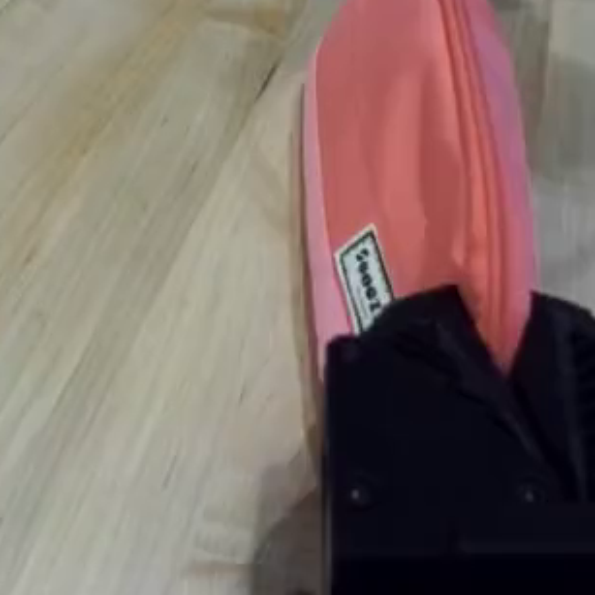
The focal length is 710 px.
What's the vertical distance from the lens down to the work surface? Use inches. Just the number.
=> 9.1
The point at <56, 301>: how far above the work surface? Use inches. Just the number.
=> 0.0
